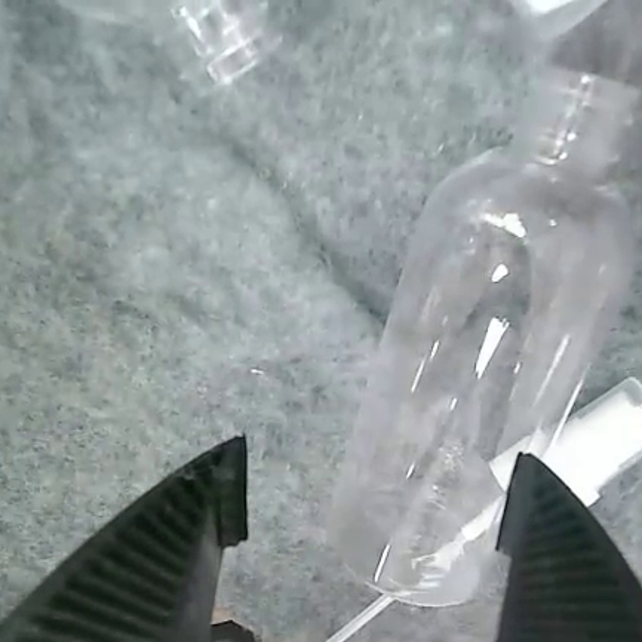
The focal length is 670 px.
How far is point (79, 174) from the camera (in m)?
0.146
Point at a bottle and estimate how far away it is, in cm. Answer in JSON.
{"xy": [519, 266], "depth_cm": 15.5}
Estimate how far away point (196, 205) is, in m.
0.149
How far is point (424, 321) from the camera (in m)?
0.162
